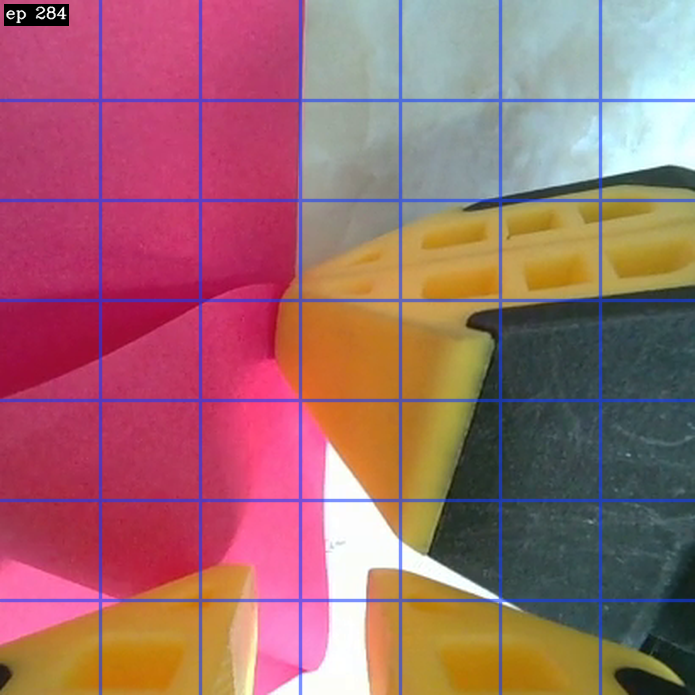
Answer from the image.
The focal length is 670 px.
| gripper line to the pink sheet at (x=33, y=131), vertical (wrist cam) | up: 6 cm |
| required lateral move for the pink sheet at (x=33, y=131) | left |
